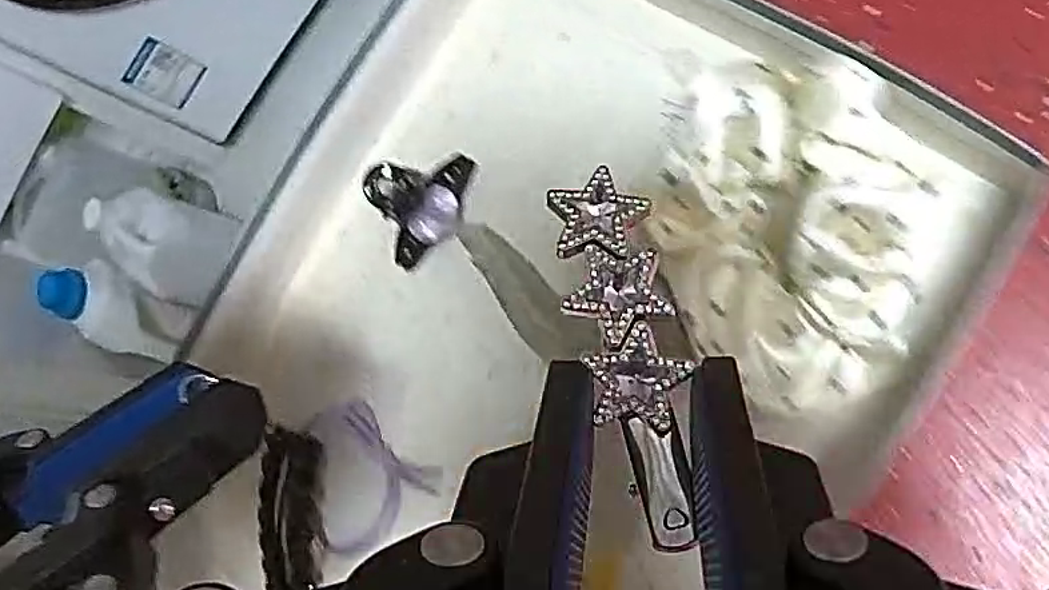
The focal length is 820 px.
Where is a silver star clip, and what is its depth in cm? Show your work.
Location: (615, 297)
Endpoints: (595, 255), (633, 328)
Span in pixels = √((633 - 595)² + (328 - 255)²) = 82 px
Actual span ≈ 1.5 cm
Distance from the camera = focal length × actual span / span in pixels = 820 × 1.5 / 82 = 15.0 cm
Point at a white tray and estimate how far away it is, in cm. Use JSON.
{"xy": [534, 50], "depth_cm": 28.7}
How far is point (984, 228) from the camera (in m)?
0.226
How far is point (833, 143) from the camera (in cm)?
19.9
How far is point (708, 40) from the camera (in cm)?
26.8
